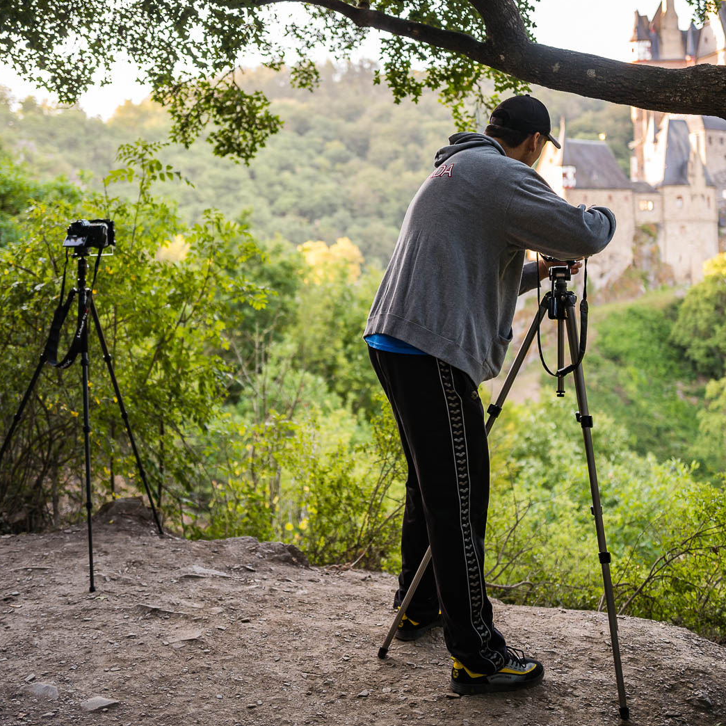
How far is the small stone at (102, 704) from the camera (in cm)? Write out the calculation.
Edge pixels: (80, 707), (119, 701)
Actual size ≈ 12.4 cm
Size in pixels = √((119 - 80)² + (707 - 701)²) = 39 px
Focal length ≈ 780 px
Depth = focal length × actual size / size in pixels = 780 × 12.4 / 39 = 248.0 cm
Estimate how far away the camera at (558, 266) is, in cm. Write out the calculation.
Edge pixels: (539, 260), (581, 265)
Actual size ≈ 14.2 cm
Size in pixels = √((581 - 539)² + (265 - 260)²) = 42 px
Depth = focal length × actual size / size in pixels = 780 × 14.2 / 42 = 263.7 cm
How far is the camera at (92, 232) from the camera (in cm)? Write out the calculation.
Edge pixels: (66, 234), (115, 234)
Actual size ≈ 22.6 cm
Size in pixels = 115 - 66 = 49 px
Depth = focal length × actual size / size in pixels = 780 × 22.6 / 49 = 359.8 cm
